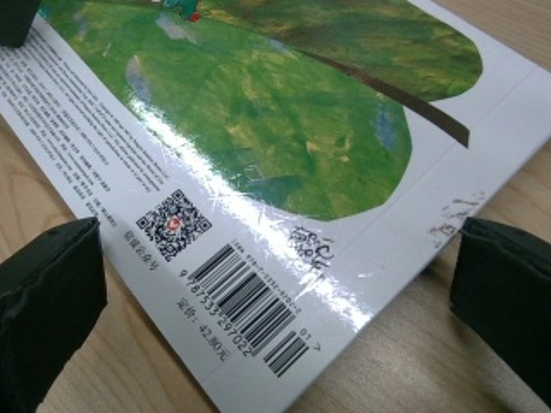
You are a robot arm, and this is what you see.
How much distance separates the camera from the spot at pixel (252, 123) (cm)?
9.4 cm
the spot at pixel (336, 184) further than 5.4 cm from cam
Yep
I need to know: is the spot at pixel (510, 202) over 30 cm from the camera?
Nope
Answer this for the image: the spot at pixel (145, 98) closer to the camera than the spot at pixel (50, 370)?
Nope
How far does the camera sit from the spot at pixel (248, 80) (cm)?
10.0 cm
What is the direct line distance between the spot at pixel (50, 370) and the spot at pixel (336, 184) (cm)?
6.7 cm
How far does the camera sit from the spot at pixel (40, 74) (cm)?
11.1 cm
